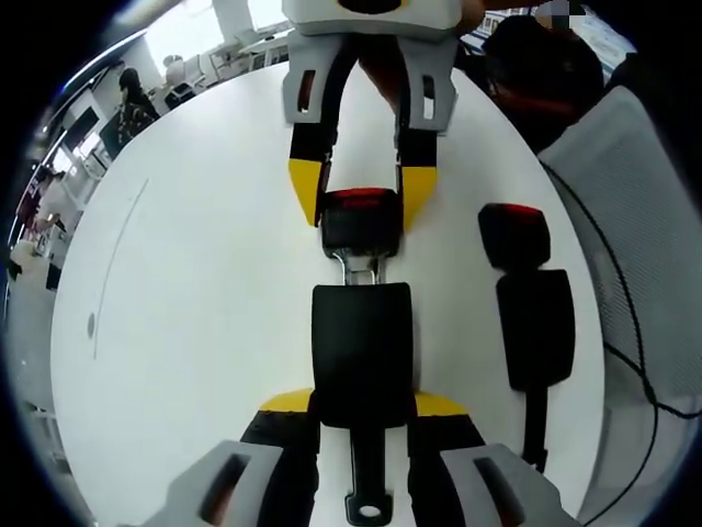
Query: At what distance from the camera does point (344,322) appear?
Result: ~105 mm
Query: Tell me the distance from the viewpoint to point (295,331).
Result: ~134 mm
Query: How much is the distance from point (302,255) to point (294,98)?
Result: ~101 mm
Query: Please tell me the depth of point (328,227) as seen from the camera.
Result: ~139 mm
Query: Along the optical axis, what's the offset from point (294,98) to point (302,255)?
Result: ~55 mm
